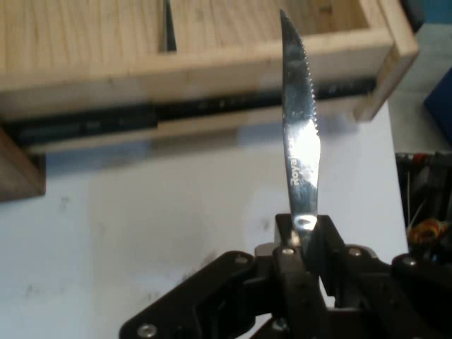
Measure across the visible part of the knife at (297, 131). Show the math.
True size ≈ 1.4 cm
Edges: (283, 132), (316, 130)
Size in the image = √((316 - 283)² + (132 - 130)²) = 33 px
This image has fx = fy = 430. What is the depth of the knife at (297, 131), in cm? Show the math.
Distance from the camera = focal length × true size / size in the image = 430 × 1.4 / 33 = 18.2 cm
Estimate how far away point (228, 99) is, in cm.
35.1
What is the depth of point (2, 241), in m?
0.371
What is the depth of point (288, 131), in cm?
18.3
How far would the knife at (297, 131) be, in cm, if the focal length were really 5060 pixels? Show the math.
Distance from the camera = focal length × true size / size in the image = 5060 × 1.4 / 33 = 214.7 cm
